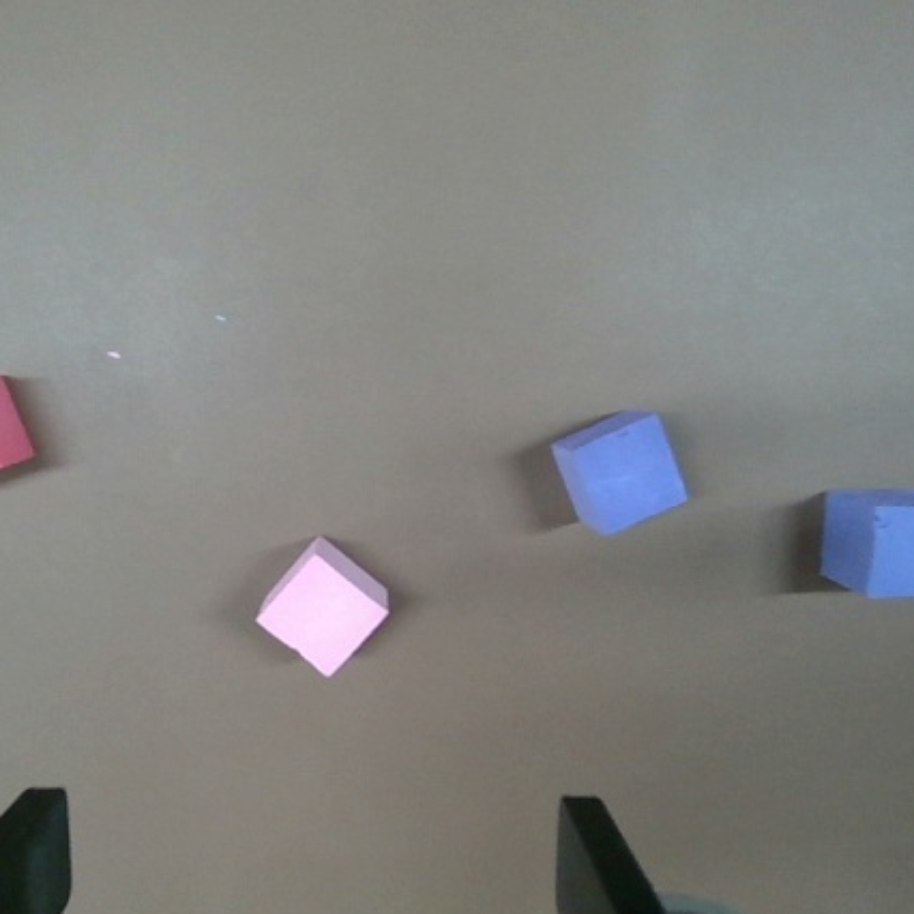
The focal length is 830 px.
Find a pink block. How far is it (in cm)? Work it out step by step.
Pixel: (329, 601)
Edges: (284, 575), (364, 640)
Span in the image = sqrt((364 - 284)^2 + (640 - 575)^2) = 103 px
True span ≈ 6.7 cm
Distance from the camera = focal length * true span / span in the image = 830 * 6.7 / 103 = 54.0 cm
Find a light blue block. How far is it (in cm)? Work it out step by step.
Pixel: (621, 470)
Edges: (570, 492), (671, 451)
Span in the image = sqrt((671 - 570)^2 + (492 - 451)^2) = 109 px
True span ≈ 6.9 cm
Distance from the camera = focal length * true span / span in the image = 830 * 6.9 / 109 = 52.5 cm
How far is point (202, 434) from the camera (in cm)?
57.7
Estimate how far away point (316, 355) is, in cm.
56.8
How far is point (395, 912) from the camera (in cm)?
64.9
